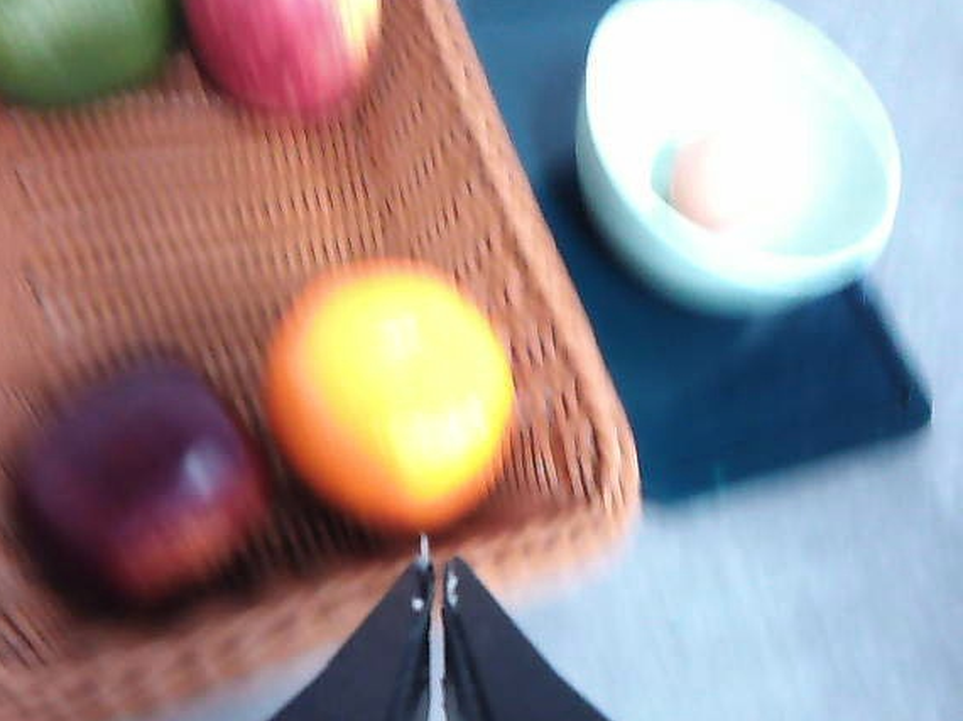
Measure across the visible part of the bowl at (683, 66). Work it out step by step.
Actual size ≈ 13.9 cm
Endpoints: (576, 155), (897, 155)
Size in pixels = 897 - 576 = 321 px
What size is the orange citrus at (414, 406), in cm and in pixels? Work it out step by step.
Actual size ≈ 7.7 cm
Endpoints: (281, 328), (500, 456)
Size in pixels = sqrt((500 - 281)^2 + (456 - 328)^2) = 254 px
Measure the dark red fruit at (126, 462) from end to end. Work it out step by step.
Actual size ≈ 5.7 cm
Endpoints: (76, 402), (215, 569)
Size in pixels = sqrt((215 - 76)^2 + (569 - 402)^2) = 217 px
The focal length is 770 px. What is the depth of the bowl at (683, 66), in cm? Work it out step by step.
Depth = focal length * actual size / size in pixels = 770 * 13.9 / 321 = 33.3 cm
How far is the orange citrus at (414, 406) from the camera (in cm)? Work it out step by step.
Depth = focal length * actual size / size in pixels = 770 * 7.7 / 254 = 23.3 cm
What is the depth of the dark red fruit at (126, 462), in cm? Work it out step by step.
Depth = focal length * actual size / size in pixels = 770 * 5.7 / 217 = 20.2 cm
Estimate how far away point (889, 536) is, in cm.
32.4
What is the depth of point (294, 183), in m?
0.307
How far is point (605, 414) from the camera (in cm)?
23.8
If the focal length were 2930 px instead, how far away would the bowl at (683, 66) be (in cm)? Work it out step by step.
Depth = focal length * actual size / size in pixels = 2930 * 13.9 / 321 = 126.9 cm
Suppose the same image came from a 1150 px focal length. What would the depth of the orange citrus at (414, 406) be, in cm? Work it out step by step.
Depth = focal length * actual size / size in pixels = 1150 * 7.7 / 254 = 34.9 cm
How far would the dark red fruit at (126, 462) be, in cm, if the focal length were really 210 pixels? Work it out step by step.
Depth = focal length * actual size / size in pixels = 210 * 5.7 / 217 = 5.5 cm
